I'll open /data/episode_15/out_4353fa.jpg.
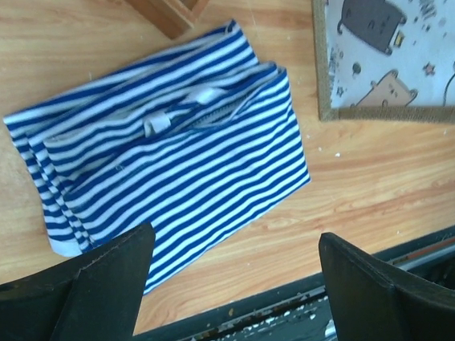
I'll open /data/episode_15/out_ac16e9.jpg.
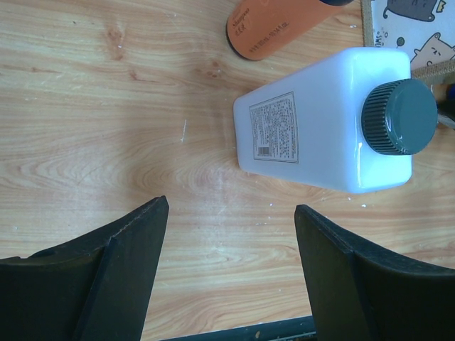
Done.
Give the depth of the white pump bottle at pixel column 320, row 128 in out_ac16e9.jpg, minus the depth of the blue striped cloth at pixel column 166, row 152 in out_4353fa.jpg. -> -8.3 centimetres
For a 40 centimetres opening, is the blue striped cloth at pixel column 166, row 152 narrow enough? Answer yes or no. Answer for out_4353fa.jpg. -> yes
